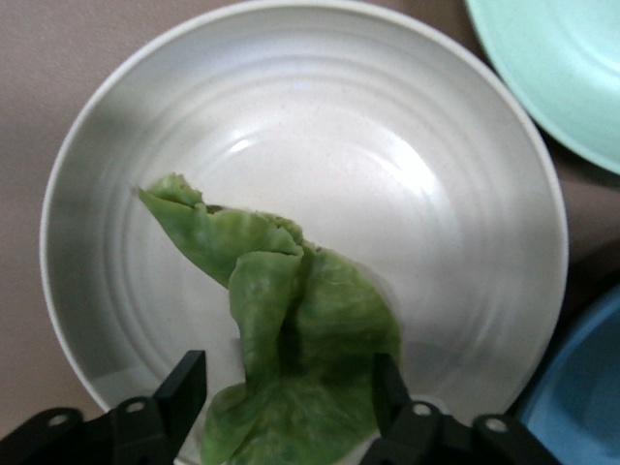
camera depth of the spot at pixel (x=117, y=231) (inches): 6.1
distance camera to the spot at pixel (x=112, y=191) (inches): 5.8
distance the spot at pixel (x=274, y=335) to the spot at pixel (x=142, y=303) (inches): 2.5
measured depth of the spot at pixel (x=179, y=285) (inches): 6.5
